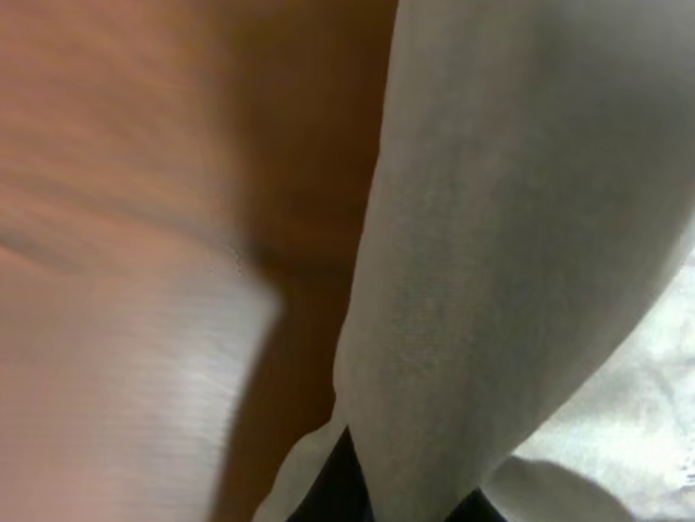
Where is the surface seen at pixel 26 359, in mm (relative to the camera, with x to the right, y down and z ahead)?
(-101, 31, 163)

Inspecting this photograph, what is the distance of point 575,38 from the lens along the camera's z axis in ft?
0.495

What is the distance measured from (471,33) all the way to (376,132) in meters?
0.042

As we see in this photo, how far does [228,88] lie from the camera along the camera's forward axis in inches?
5.98

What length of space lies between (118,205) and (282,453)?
0.098m

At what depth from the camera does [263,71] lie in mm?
152

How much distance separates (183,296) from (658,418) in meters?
0.175

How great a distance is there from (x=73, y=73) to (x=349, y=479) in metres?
0.142

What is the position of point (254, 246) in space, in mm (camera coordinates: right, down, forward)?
(-29, -5, 161)

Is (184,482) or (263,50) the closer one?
(263,50)

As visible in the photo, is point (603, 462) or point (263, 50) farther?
point (603, 462)

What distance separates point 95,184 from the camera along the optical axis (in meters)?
0.155

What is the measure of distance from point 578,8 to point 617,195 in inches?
2.50

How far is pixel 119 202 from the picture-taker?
15.6 cm

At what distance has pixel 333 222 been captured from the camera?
0.527ft

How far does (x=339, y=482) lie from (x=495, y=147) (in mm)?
122

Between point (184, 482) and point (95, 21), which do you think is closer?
point (95, 21)

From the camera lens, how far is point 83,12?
0.147 meters

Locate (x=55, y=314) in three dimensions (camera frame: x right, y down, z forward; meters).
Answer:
(-0.091, 0.017, 0.161)

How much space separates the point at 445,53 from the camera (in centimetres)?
15.0

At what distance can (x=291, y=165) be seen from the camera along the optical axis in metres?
0.157
